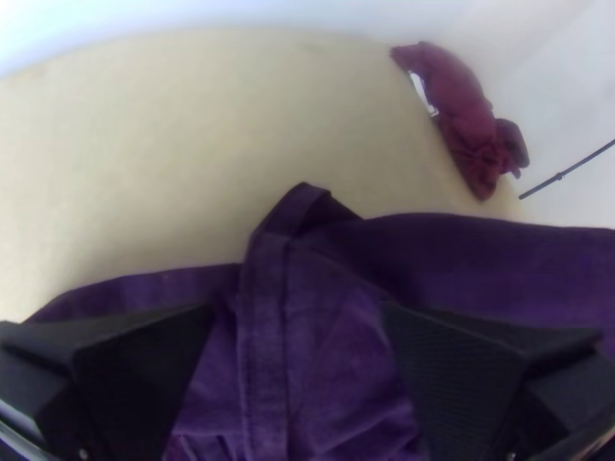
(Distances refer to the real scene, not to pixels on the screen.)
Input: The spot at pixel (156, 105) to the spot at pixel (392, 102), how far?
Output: The distance is about 27 centimetres.
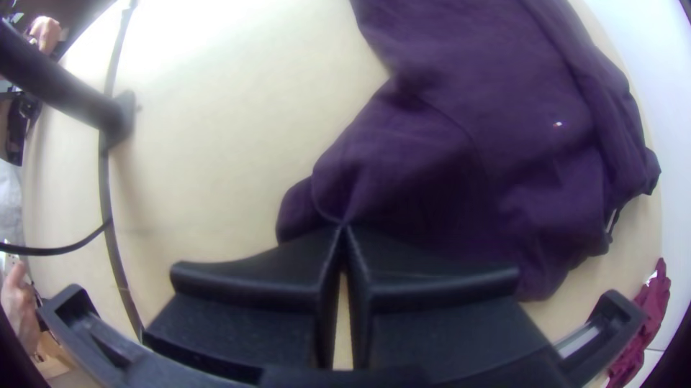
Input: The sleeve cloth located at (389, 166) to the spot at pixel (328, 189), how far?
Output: The distance is about 3 centimetres.
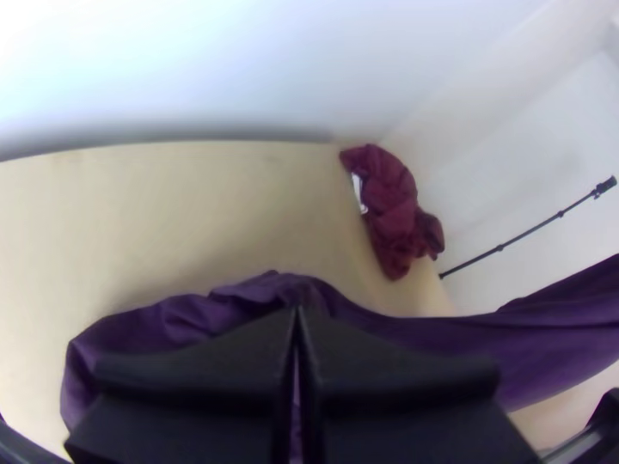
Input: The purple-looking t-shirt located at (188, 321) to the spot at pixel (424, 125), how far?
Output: The distance is about 99 centimetres.
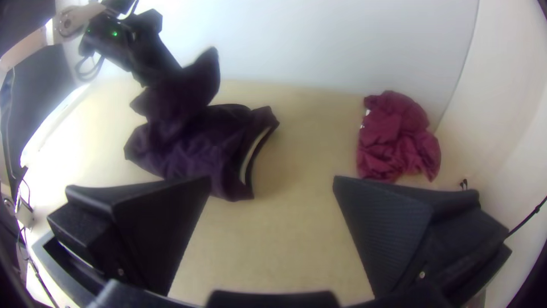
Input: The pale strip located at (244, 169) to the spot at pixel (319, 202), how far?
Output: The distance is about 13 centimetres.
